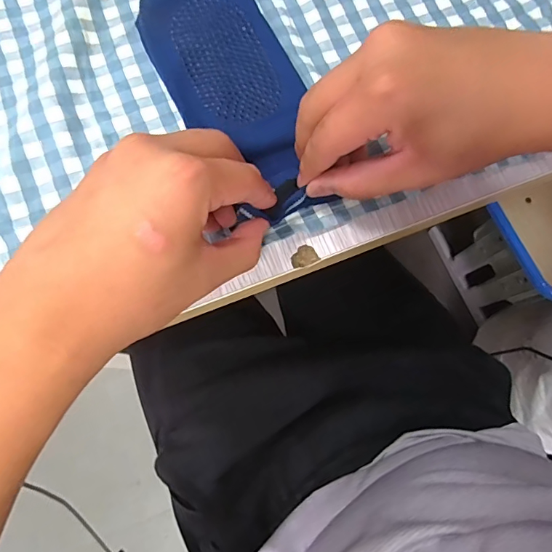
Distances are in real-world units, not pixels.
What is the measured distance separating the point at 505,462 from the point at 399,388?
5.04 inches

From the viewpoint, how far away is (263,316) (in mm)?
576

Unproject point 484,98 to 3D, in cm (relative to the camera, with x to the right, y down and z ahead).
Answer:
(9.7, -8.3, 19.9)

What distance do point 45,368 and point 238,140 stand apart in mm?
181

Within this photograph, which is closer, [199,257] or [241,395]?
[199,257]

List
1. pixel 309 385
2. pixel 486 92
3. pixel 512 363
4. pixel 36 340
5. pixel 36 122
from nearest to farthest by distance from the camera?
1. pixel 36 340
2. pixel 486 92
3. pixel 36 122
4. pixel 309 385
5. pixel 512 363

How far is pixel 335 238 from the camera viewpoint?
28.4 cm

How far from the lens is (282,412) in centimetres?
45.6

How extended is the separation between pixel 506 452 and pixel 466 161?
26.7cm

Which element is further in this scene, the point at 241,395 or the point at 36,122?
the point at 241,395

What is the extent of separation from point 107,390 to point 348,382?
68.9 cm

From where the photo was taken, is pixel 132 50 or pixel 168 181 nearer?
pixel 168 181

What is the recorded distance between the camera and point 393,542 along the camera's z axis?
298 mm

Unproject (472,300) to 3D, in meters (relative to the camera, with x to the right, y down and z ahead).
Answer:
(0.436, 0.052, 0.964)

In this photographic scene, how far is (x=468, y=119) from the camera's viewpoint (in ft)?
0.66

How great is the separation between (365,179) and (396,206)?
56mm

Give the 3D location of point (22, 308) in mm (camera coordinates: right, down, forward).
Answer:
(-100, 12, 178)

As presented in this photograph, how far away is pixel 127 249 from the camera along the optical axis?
0.604ft

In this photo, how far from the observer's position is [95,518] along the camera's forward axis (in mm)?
930

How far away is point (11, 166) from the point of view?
0.944 ft

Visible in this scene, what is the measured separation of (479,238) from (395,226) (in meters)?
0.61

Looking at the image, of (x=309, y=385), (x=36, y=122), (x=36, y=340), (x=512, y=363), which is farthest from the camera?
(x=512, y=363)

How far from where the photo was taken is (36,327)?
0.18 metres
